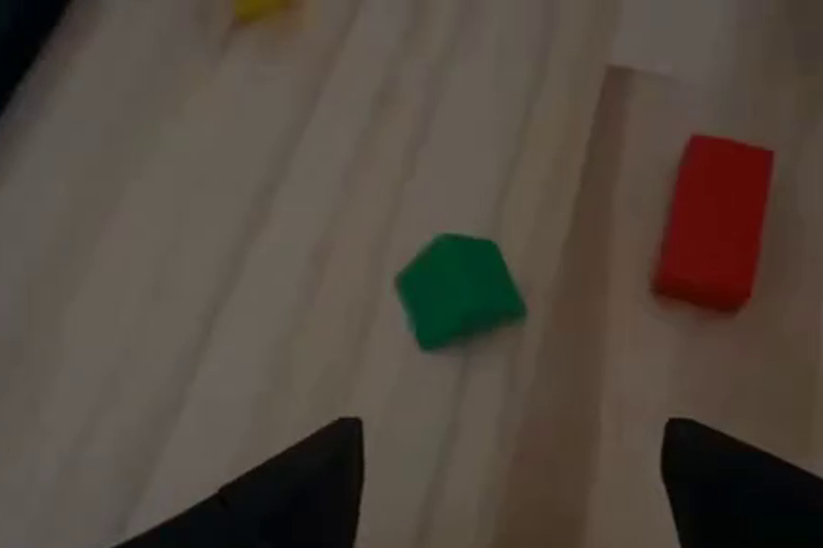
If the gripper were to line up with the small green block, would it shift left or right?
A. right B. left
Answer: B
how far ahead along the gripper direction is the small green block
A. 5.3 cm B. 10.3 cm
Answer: B
